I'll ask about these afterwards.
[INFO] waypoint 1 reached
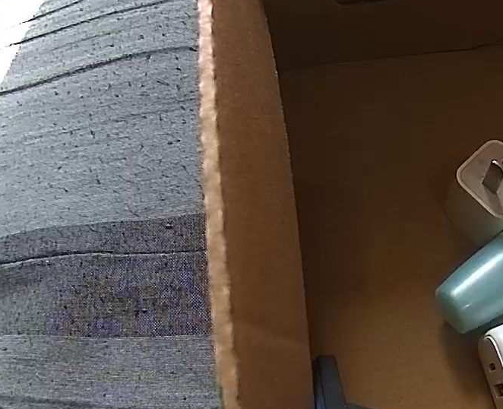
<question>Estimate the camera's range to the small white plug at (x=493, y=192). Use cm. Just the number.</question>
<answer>15.1</answer>
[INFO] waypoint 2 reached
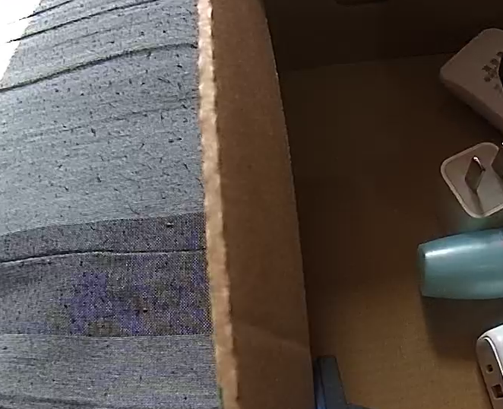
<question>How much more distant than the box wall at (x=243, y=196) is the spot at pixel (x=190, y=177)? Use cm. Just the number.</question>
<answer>12.3</answer>
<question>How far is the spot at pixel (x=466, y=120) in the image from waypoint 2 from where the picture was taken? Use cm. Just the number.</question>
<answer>19.6</answer>
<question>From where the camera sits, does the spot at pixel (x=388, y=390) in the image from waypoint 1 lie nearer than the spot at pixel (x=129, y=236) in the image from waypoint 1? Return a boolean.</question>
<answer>true</answer>
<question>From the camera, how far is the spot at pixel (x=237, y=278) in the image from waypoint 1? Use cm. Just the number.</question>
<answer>7.4</answer>
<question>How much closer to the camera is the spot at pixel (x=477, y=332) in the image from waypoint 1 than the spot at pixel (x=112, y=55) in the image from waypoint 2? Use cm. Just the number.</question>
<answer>10.5</answer>
